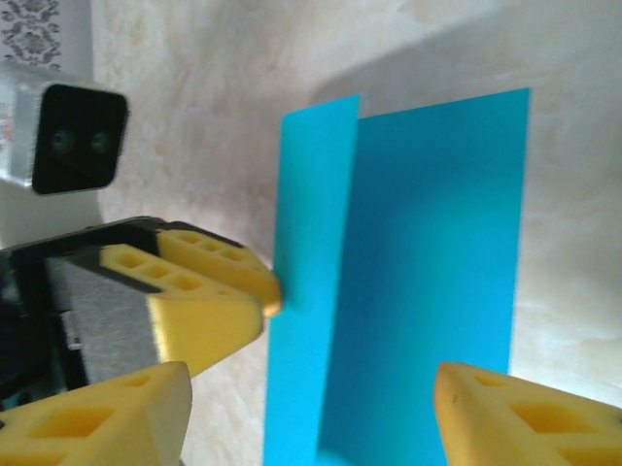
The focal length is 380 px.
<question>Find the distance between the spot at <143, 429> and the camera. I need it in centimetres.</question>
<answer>About 6.9 cm</answer>
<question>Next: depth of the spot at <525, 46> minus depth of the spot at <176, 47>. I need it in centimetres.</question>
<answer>About -21.0 cm</answer>
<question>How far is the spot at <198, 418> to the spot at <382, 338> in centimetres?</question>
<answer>About 24.5 cm</answer>
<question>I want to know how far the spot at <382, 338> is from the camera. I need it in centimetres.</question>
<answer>About 17.0 cm</answer>
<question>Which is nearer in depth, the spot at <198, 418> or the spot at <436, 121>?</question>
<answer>The spot at <436, 121></answer>
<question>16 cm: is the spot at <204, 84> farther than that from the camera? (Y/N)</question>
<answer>Y</answer>
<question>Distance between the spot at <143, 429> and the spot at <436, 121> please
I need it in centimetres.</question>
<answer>About 13.5 cm</answer>
